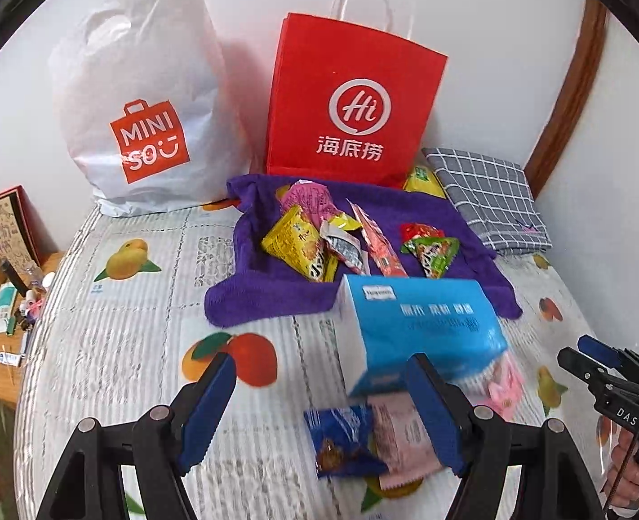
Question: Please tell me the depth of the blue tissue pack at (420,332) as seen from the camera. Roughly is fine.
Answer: 20 cm.

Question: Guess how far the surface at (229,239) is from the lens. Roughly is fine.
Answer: 32 cm.

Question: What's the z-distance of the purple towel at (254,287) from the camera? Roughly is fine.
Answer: 23 cm.

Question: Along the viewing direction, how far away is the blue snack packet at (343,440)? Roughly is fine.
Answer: 16 cm.

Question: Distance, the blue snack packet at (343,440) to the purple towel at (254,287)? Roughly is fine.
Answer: 14 cm.

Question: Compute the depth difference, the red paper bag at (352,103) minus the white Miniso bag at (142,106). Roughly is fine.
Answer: 10 cm.

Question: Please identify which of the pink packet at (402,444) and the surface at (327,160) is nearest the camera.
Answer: The pink packet at (402,444).

